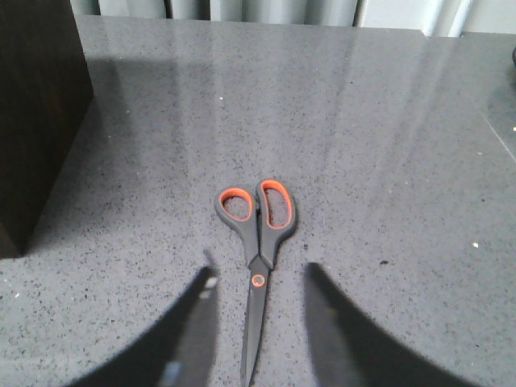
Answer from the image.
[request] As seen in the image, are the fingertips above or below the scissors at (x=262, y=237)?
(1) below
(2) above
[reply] 1
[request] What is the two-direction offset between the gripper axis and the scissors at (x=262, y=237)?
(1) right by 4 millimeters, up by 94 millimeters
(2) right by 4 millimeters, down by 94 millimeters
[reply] 2
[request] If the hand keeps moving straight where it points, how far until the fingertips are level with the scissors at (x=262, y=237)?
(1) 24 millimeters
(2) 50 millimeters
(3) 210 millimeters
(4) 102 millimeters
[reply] 3
